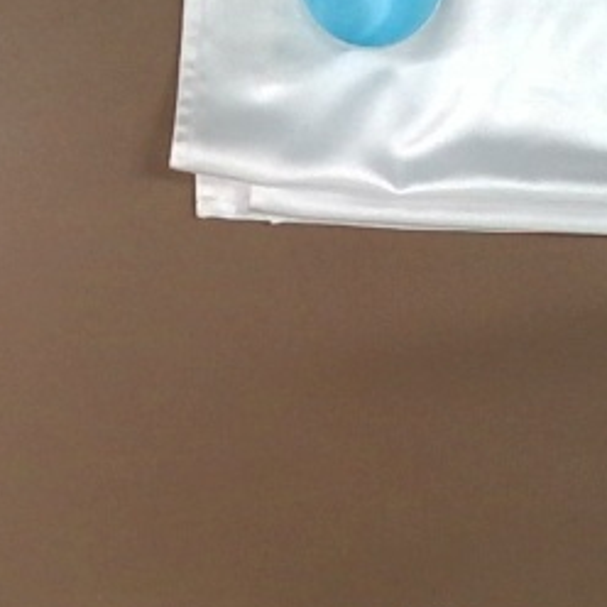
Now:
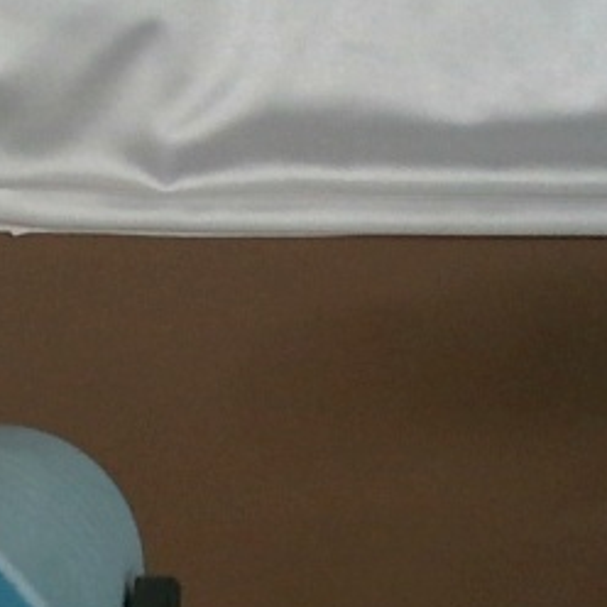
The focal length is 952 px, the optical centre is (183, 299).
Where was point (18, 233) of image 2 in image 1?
[275, 222]
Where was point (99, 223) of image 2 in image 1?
[341, 216]
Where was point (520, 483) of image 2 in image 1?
out of view
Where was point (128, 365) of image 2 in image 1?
[353, 326]
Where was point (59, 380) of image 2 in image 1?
[299, 336]
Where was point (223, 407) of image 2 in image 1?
[423, 360]
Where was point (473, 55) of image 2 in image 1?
out of view
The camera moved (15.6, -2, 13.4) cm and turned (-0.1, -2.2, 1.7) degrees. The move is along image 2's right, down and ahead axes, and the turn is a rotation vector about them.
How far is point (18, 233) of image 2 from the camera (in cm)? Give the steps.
Match in image 1: (275, 222)
Lens distortion: small
Corrected for the turn = (275, 222) rotated by (0.1, 2.2, -1.7) degrees = (310, 217)
Shift in x = 310 - 18 = 292 px
Pixels from centre = 310 - 183 = 127 px
Depth = (focal length × move right - pixels from centre × move ahead) / shift = (952 × 15.6 - 127 × 13.4) / 292 = (14851.2 - 1701.8) / 292 = 13149.4 / 292 = 45.0 cm
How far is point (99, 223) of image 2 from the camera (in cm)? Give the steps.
Match in image 1: (341, 216)
Lens distortion: small
Corrected for the turn = (341, 216) rotated by (0.1, 2.2, -1.7) degrees = (376, 208)
Shift in x = 376 - 99 = 277 px
Pixels from centre = 376 - 183 = 193 px
Depth = (focal length × move right - pixels from centre × move ahead) / shift = (952 × 15.6 - 193 × 13.4) / 277 = (14851.2 - 2586.2) / 277 = 12265 / 277 = 44.3 cm
